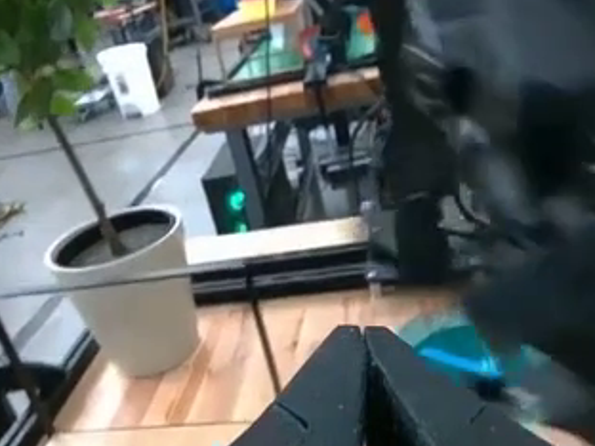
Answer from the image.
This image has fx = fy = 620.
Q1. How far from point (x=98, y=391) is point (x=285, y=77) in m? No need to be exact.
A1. 1.37

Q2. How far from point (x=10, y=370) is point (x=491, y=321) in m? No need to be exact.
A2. 0.52

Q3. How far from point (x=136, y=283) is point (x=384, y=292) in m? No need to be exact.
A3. 0.26

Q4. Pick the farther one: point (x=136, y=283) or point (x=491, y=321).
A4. point (x=136, y=283)

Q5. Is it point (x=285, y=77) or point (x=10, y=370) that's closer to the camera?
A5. point (x=10, y=370)

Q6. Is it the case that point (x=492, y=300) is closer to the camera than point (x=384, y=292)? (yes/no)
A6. yes

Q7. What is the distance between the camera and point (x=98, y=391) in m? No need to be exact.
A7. 0.62

